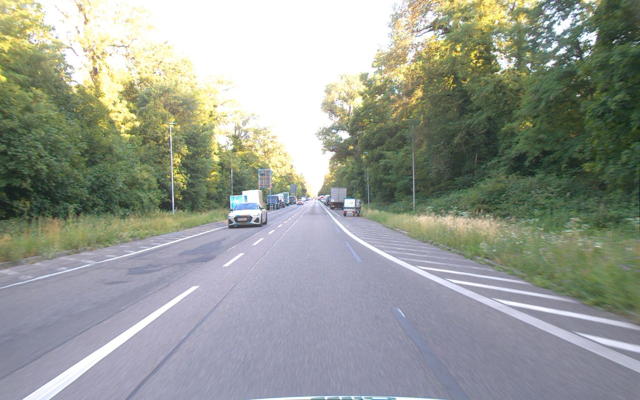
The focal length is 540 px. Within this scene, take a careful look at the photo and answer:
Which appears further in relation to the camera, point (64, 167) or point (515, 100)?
point (515, 100)

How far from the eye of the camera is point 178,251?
56.4 ft

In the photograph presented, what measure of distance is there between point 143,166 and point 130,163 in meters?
1.38

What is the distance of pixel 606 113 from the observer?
1916cm

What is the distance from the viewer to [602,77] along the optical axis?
753 inches

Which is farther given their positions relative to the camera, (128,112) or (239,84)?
(239,84)

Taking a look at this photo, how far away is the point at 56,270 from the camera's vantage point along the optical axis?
13387 mm

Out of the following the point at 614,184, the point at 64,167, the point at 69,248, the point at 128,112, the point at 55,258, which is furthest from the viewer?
the point at 128,112

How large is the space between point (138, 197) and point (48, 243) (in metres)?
22.6

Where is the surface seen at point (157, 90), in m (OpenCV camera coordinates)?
(-18.02, -10.87, 57.87)

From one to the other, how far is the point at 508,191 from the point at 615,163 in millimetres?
5529

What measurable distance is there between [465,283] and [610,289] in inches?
108

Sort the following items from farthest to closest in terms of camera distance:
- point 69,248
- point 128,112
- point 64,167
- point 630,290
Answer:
point 128,112 → point 64,167 → point 69,248 → point 630,290

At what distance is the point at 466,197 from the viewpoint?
3081 centimetres

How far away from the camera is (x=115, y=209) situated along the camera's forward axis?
121ft

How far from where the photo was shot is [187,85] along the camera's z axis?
225ft

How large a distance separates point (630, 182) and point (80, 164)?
27213 millimetres

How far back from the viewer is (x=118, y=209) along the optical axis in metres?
37.7

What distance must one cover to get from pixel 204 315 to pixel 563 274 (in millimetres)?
6170

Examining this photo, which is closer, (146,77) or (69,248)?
(69,248)

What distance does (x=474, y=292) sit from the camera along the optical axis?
8944 millimetres

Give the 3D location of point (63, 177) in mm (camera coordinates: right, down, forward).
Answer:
(-12193, -866, 25034)

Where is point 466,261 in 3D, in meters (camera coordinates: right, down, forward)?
(3.59, 1.56, 13.72)
